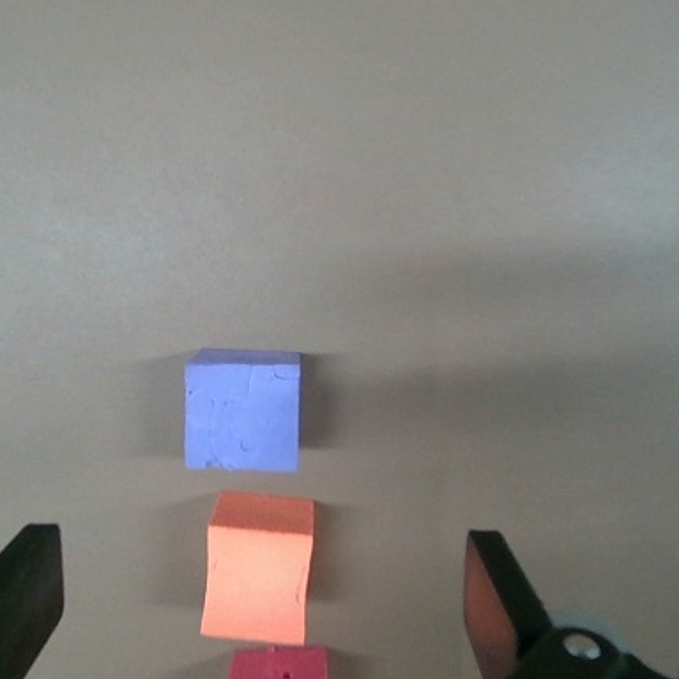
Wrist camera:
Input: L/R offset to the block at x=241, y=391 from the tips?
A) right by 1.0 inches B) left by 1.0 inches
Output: B
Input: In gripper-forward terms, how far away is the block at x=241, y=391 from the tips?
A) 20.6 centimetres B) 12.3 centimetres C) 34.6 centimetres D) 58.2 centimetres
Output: A
